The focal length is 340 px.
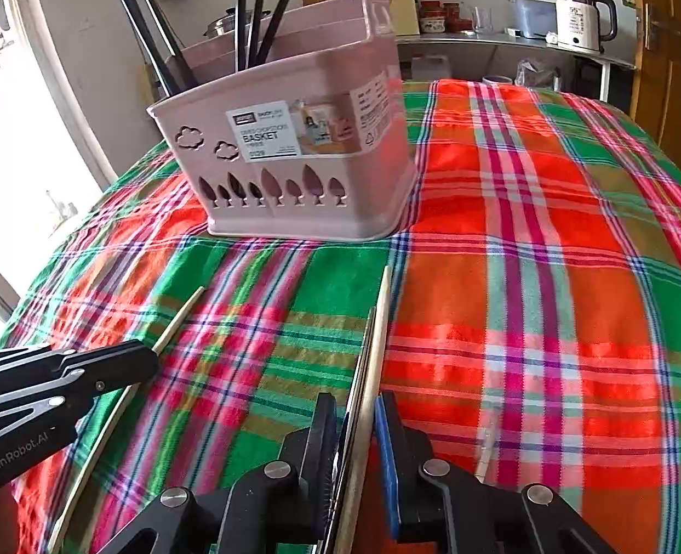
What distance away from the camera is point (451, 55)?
112.7cm

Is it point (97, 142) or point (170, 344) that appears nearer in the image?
point (170, 344)

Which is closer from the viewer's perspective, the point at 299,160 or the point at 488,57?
the point at 299,160

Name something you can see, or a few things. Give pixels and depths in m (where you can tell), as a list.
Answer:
- kettle [582, 17]
- metal chopstick [363, 352]: 0.141 m

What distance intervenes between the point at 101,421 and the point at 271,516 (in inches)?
5.98

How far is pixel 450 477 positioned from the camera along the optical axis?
0.221 ft

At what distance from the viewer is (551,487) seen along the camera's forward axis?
8.3 cm

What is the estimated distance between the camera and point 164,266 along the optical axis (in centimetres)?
22.5

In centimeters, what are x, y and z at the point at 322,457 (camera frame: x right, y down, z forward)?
(-0.5, 4.7, 8.0)

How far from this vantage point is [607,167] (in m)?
0.208

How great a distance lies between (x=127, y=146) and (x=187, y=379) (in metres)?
1.414

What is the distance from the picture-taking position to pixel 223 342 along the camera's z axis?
0.536ft

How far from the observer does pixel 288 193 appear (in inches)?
7.71

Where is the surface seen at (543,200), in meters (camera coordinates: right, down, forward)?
(0.129, -0.053, 0.187)

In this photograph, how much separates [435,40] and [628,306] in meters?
1.048

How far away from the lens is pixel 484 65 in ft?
3.715

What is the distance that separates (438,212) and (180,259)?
0.176 meters

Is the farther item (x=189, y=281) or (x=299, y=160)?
(x=189, y=281)
